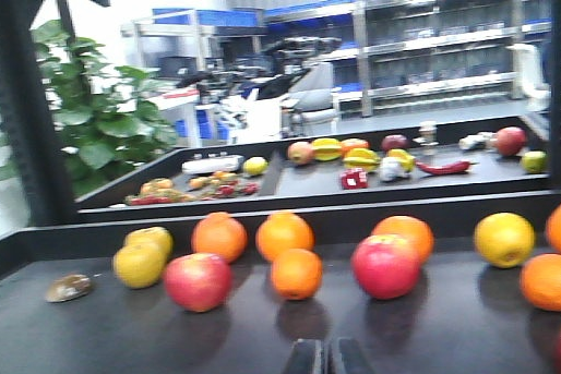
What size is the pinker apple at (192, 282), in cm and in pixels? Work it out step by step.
Physical span ≈ 9.6 cm
Edge pixels: (164, 282), (230, 282)
Span in the image = 230 − 164 = 66 px
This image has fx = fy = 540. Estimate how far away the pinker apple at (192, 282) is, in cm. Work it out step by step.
Distance = focal length × physical span / span in the image = 540 × 9.6 / 66 = 78.5 cm
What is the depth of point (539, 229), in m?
0.95
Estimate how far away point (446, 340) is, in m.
0.66
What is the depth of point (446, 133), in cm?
171.9
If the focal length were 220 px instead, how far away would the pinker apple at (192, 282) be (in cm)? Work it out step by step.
Distance = focal length × physical span / span in the image = 220 × 9.6 / 66 = 32.0 cm
